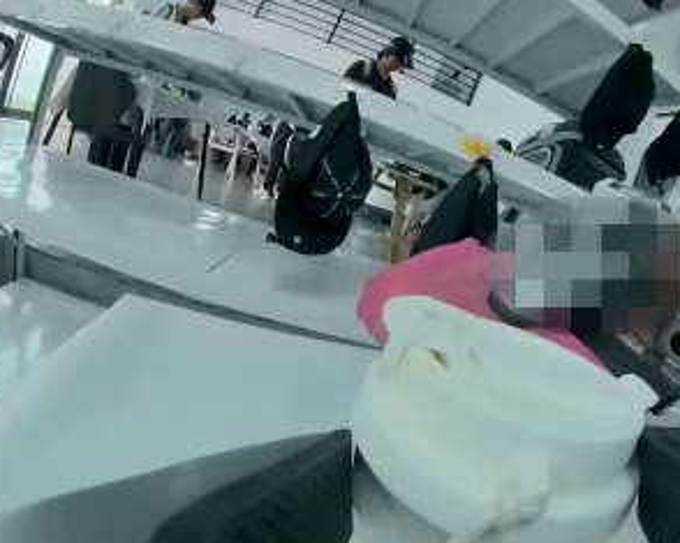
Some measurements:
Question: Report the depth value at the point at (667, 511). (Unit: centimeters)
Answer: around 4.6 cm

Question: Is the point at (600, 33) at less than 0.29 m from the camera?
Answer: no

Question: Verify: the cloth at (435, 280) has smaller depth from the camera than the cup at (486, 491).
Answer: no

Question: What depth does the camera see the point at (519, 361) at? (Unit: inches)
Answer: around 2.9 in

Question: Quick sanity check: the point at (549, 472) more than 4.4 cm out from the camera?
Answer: yes

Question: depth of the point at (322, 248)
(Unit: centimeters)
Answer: around 63.2 cm

